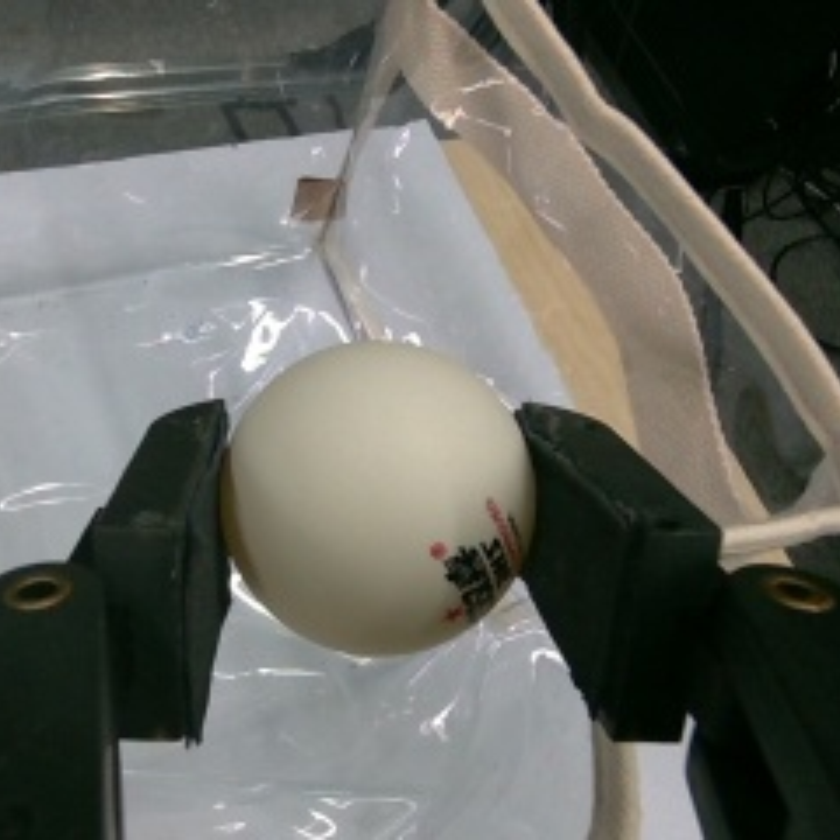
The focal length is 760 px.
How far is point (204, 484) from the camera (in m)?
0.083
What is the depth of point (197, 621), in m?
0.077
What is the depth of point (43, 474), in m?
0.305
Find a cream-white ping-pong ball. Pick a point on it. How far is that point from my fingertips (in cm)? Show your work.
Where the fingertips would meet: at (370, 463), depth: about 11.2 cm
Cream-white ping-pong ball: at (376, 509), depth: about 7.9 cm
Ahead = object depth - fingertip depth = 7.9 - 11.2 = -3.3 cm
Right of the fingertips: about -0.2 cm
Down from the fingertips: about 0.3 cm
Total distance = sqrt(ahead^2 + right^2 + down^2) = sqrt((-3.3)^2 + (-0.2)^2 + 0.3^2) = 3.3 cm
